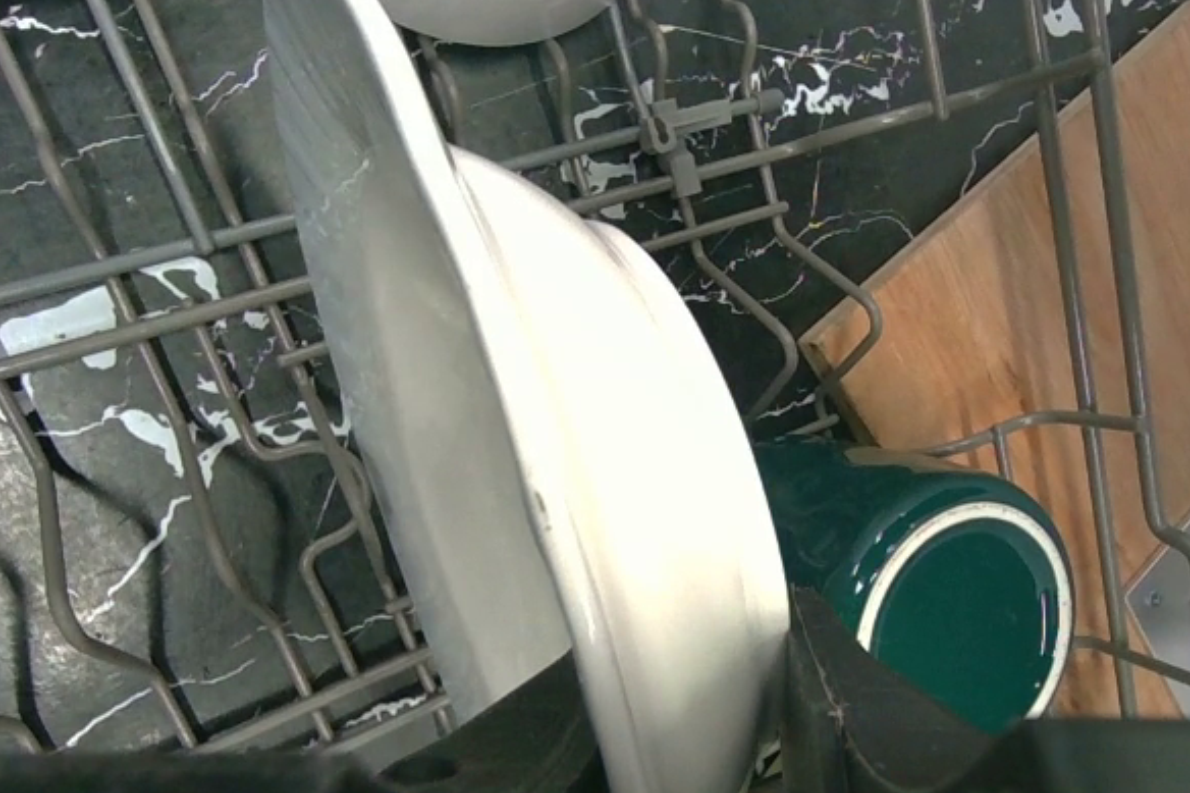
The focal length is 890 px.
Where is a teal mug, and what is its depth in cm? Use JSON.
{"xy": [944, 579], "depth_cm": 21.3}
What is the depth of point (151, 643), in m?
0.218
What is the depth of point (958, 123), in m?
0.304
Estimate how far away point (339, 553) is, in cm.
23.5
